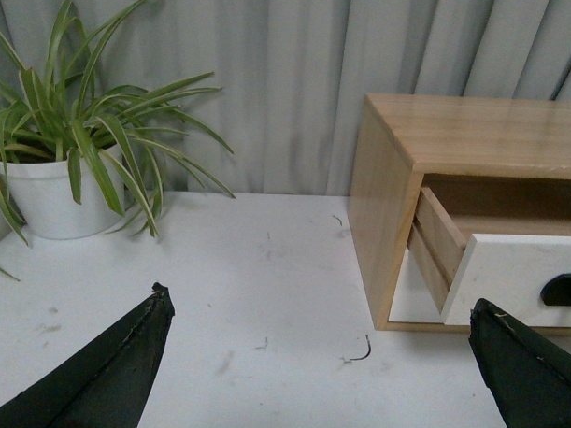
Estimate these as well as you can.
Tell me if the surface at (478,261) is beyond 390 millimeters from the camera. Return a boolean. False
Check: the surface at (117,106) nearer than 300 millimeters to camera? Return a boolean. False
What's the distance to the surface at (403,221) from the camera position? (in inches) 13.7 inches from the camera.
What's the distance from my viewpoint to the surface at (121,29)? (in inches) Close to 21.5 inches.
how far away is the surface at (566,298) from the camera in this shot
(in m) Estimated at 0.258 meters.
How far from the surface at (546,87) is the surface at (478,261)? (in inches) My estimate is 18.8 inches.
